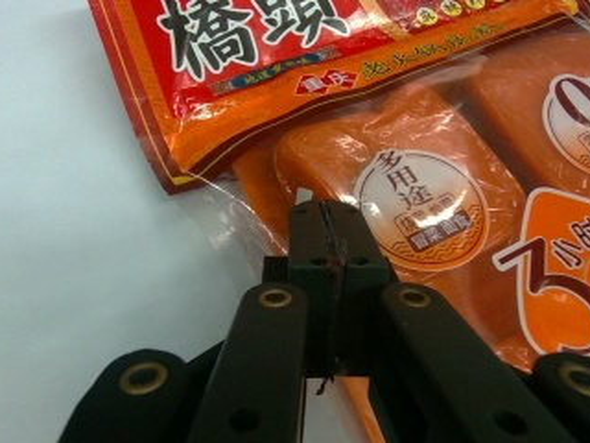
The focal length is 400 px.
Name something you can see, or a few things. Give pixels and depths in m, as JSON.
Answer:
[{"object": "red packet", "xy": [336, 45], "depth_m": 0.134}, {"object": "orange packet", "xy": [491, 139], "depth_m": 0.106}]

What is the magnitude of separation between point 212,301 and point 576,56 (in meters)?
0.14

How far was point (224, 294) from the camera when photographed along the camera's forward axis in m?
0.11

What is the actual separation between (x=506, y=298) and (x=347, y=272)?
4.1cm

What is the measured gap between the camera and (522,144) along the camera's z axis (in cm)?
10.7

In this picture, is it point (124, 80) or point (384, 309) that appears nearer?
point (384, 309)

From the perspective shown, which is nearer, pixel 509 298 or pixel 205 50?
pixel 509 298

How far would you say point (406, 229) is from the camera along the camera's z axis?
93mm

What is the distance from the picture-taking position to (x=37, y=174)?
122 mm

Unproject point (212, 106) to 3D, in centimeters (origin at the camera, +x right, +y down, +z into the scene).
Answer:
(-2.3, -3.3, 11.3)

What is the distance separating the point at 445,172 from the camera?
96 millimetres

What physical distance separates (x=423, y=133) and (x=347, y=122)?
19 mm

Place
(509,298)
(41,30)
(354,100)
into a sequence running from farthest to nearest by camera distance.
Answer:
(41,30) → (354,100) → (509,298)

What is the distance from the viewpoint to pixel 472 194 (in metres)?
0.10

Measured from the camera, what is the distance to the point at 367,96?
0.373 feet

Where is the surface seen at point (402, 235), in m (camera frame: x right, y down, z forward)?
(0.025, 0.003, 0.093)

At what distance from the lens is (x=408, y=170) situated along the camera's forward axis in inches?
3.78

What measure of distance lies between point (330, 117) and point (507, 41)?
0.244ft
